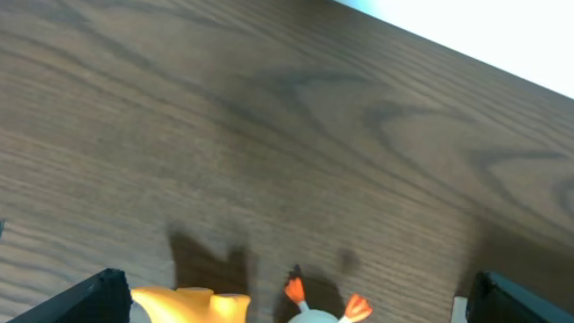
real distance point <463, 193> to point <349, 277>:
13.6 cm
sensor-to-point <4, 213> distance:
27.7 cm
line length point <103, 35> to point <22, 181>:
13.4 cm
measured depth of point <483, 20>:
32.5 cm
